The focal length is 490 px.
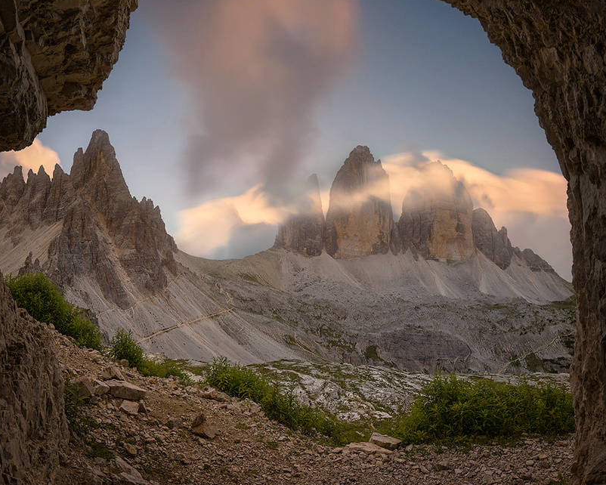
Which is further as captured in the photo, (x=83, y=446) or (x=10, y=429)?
(x=83, y=446)

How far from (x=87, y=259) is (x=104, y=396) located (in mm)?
31042

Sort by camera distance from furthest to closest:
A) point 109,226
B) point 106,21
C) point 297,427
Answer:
1. point 109,226
2. point 297,427
3. point 106,21

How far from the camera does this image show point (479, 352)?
56.8 m

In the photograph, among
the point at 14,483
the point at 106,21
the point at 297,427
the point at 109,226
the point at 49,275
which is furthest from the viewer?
the point at 109,226

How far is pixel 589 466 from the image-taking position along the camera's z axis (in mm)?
6226

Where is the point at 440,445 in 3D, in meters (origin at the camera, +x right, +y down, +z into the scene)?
(3.19, 4.78, 12.02)

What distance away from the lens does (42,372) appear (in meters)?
7.11

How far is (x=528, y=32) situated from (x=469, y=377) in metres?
16.7

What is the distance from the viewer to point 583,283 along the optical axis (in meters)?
6.50

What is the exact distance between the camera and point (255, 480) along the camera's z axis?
9770mm

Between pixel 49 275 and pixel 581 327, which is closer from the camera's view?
pixel 581 327

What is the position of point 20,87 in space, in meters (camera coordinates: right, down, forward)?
(-3.35, -1.83, 5.39)

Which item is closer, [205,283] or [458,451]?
[458,451]

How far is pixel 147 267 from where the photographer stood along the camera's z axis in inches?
1726

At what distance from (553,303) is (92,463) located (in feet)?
277

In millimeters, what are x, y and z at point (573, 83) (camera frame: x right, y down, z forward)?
(3190, -1907, 6047)

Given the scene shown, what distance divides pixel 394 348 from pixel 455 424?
46.8 metres

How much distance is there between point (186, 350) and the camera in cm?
3580

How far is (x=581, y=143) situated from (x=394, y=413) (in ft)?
42.5

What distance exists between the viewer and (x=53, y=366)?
7.79 m

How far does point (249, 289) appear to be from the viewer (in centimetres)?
6881

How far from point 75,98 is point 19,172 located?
59.3 m
